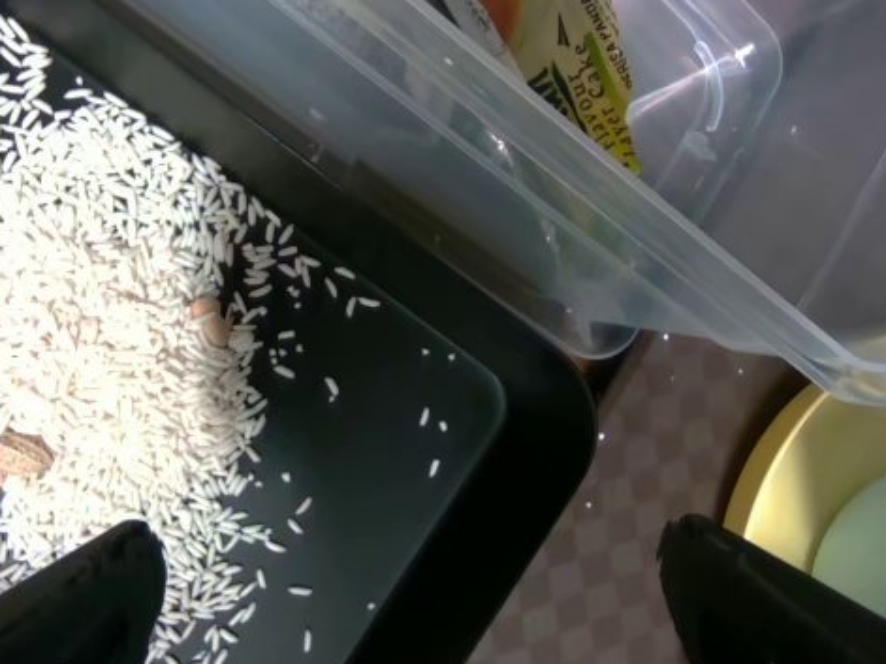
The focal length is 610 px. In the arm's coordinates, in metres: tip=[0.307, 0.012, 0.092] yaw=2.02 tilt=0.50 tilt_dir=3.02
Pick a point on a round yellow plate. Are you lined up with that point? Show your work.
Round yellow plate: at (836, 444)
Spot straight below the gripper: (312, 430)
Offset right in the picture ≈ 0.203 m
Offset up in the picture ≈ -0.012 m
Picture right, in the arm's axes = (cos(yaw), sin(yaw)) = (cos(2.02), sin(2.02)) = (-0.434, 0.901)
Picture up, in the arm's axes = (-sin(yaw), cos(yaw)) = (-0.901, -0.434)
Move = offset right · picture right + offset up · picture up = 0.203 · (-0.434, 0.901) + (-0.012) · (-0.901, -0.434) = (-0.077, 0.188) m
Target = tip + move = (0.307, 0.012) + (-0.077, 0.188) = (0.230, 0.200) m
Distance to move = √((-0.077)² + 0.188²) = 0.203 m
Lined up (within 0.02 m)? 0.203 ≥ 0.02, so no
